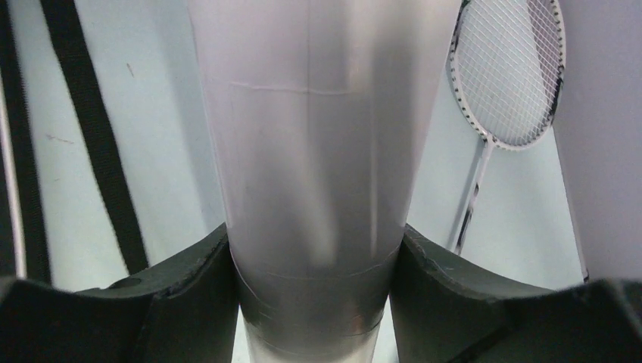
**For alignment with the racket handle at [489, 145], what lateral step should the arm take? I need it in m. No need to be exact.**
right by 0.20

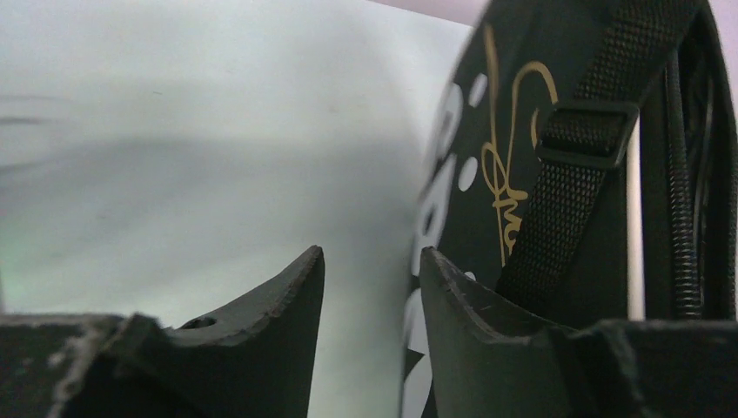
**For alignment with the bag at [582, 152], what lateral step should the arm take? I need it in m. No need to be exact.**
right by 0.06

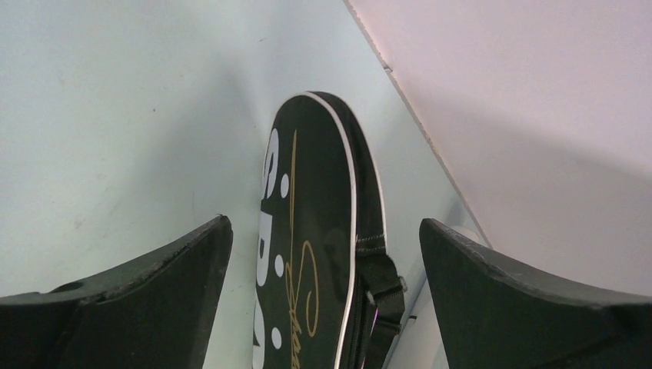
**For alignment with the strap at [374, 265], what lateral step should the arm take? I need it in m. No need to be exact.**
right by 0.03

